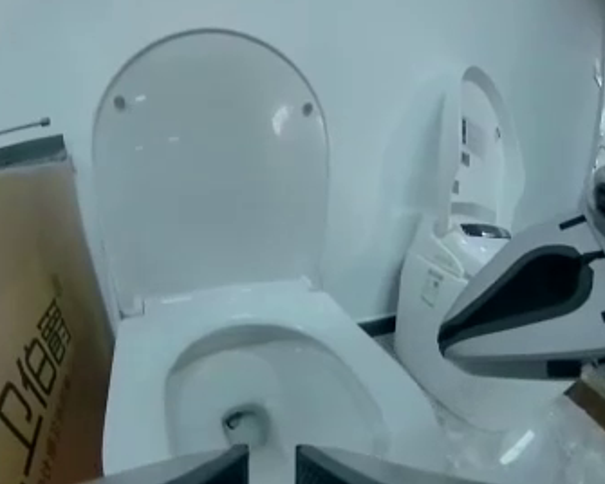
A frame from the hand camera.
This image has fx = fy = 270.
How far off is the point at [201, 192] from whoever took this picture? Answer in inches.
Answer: 15.3
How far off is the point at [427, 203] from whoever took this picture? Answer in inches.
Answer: 37.5
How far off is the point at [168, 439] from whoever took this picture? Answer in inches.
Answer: 7.7
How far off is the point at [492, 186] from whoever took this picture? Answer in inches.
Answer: 35.3
